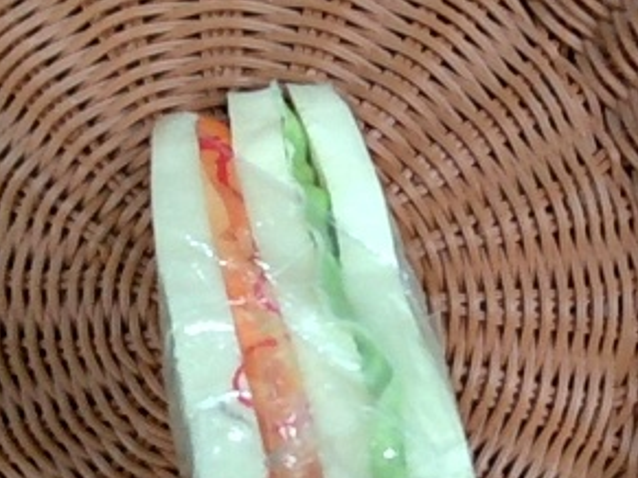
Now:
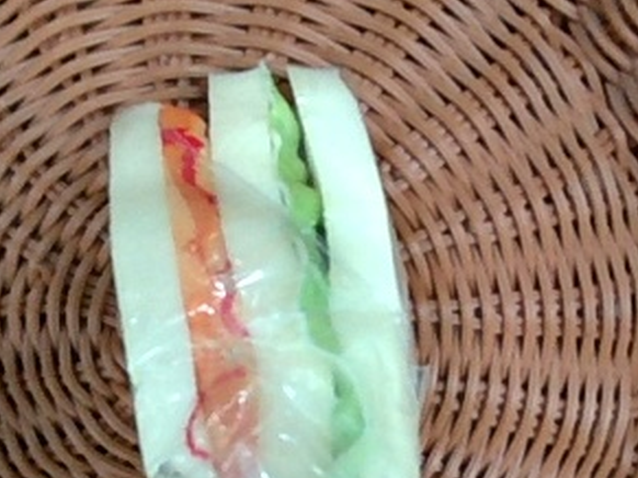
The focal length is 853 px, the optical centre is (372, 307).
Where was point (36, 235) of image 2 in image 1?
[96, 219]
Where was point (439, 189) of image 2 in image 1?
[454, 195]
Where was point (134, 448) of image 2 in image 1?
[173, 411]
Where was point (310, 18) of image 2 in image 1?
[347, 40]
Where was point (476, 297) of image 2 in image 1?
[482, 291]
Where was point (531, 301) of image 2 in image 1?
[530, 298]
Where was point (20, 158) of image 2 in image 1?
[86, 151]
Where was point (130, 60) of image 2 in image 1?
[188, 69]
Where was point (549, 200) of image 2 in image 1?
[550, 210]
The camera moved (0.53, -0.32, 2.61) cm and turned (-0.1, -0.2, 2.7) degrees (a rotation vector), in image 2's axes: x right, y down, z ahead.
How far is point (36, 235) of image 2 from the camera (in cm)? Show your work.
Same point in image 1: (96, 219)
Lens distortion: small
With the camera's turn undone = (96, 219) rotated by (0.1, 0.2, -2.7) degrees = (95, 231)
Shift in x = 95 − 36 = 59 px
Pixels from centre = 95 − 372 = -277 px
Depth = (focal length × move right − pixels from centre × move ahead) / shift = (853 × 0.53 − (-277) × 2.61) / 59 = (452.09 − (-722.97)) / 59 = 1175.06 / 59 = 19.9 cm
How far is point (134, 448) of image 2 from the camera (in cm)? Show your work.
Same point in image 1: (173, 411)
Lens distortion: small
With the camera's turn undone = (173, 411) rotated by (0.1, 0.2, -2.7) degrees = (181, 419)
Shift in x = 181 − 134 = 47 px
Pixels from centre = 181 − 372 = -191 px
Depth = (focal length × move right − pixels from centre × move ahead) / shift = (853 × 0.53 − (-191) × 2.61) / 47 = (452.09 − (-498.51)) / 47 = 950.6 / 47 = 20.2 cm
